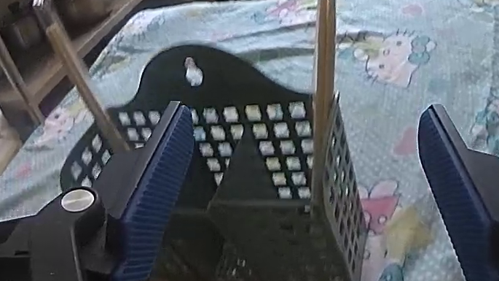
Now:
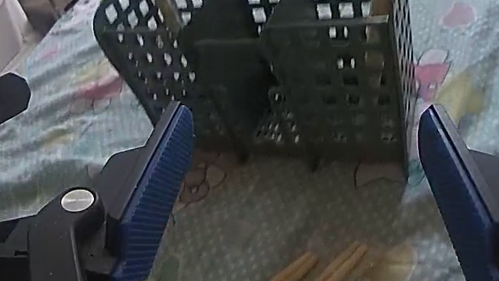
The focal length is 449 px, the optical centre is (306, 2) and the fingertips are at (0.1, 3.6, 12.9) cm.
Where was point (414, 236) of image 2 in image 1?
out of view
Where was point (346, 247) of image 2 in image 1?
out of view
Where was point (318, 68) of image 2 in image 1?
[265, 233]
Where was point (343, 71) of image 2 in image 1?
[287, 236]
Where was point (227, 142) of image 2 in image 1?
[192, 278]
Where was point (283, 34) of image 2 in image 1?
[229, 209]
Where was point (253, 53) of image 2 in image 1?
[204, 219]
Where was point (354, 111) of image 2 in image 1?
[303, 261]
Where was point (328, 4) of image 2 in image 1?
[276, 159]
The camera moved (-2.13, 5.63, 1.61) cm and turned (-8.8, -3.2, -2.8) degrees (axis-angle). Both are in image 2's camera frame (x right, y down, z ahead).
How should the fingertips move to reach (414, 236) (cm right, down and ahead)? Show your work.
In image 1: out of view, so can't triangulate
Depth by eye ~ 20.7 cm
Right of the camera ~ 5.7 cm
Down from the camera ~ 12.3 cm
Offset = (right, down, depth) - fingertips = (5.7, 12.3, 20.7) - (0.1, 3.6, 12.9) = (5.6, 8.7, 7.8) cm
Is that point where the fingertips would close? no
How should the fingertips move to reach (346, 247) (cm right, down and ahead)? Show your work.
In image 1: out of view, so can't triangulate
Depth by eye ~ 21.2 cm
Right of the camera ~ 2.1 cm
Down from the camera ~ 13.0 cm
Offset = (right, down, depth) - fingertips = (2.1, 13.0, 21.2) - (0.1, 3.6, 12.9) = (2.0, 9.4, 8.3) cm
Is that point where the fingertips would close? no
